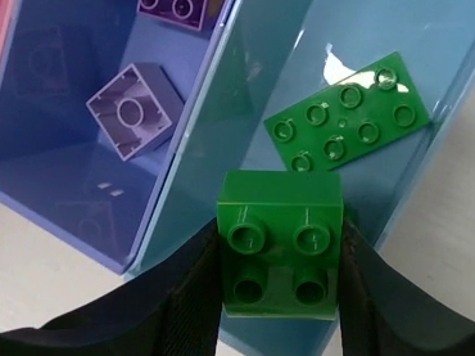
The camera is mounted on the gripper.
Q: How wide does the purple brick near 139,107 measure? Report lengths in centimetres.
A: 3.7 cm.
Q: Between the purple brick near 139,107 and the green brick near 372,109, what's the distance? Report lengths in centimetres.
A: 10.3 cm.
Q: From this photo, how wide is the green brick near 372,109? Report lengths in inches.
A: 1.2 in.
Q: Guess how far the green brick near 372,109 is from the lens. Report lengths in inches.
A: 8.0 in.
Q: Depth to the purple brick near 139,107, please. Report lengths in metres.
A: 0.224 m.
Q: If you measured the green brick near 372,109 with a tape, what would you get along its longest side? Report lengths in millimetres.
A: 63 mm.
